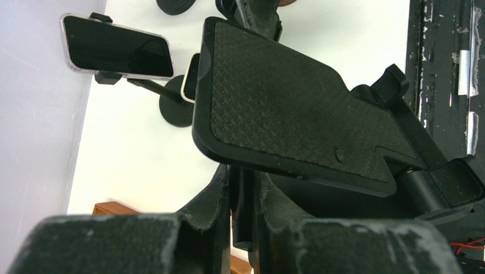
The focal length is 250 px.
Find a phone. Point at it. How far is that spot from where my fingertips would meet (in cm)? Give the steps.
Where the fingertips would meet: at (243, 168), depth: about 14.9 cm
Phone: at (106, 47), depth: about 32.8 cm
Ahead = object depth - fingertip depth = 32.8 - 14.9 = 17.9 cm
Right of the fingertips: about -18.5 cm
Down from the fingertips: about -14.0 cm
Distance = sqrt(ahead^2 + right^2 + down^2) = sqrt(17.9^2 + (-18.5)^2 + (-14.0)^2) = 29.3 cm
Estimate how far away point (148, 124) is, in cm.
55.1
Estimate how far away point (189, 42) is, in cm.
54.3
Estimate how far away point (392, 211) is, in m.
0.098
